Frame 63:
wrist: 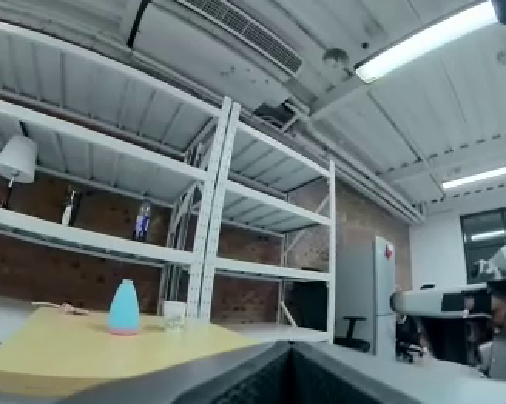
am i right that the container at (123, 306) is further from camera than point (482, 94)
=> No
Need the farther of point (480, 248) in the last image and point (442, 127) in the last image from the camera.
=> Point (480, 248) in the last image
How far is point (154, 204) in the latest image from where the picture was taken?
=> 1.63 meters
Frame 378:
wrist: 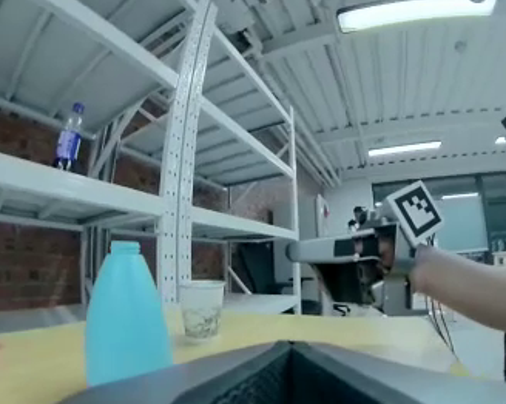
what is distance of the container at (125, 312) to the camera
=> 0.16 meters
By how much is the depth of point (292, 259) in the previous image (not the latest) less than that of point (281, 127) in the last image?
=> 0.64 meters
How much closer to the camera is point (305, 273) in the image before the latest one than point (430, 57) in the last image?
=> 0.44 meters
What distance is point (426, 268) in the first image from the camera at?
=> 3.74 meters
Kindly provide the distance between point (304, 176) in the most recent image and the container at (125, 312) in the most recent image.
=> 3.98 meters
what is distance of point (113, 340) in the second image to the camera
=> 0.15 meters
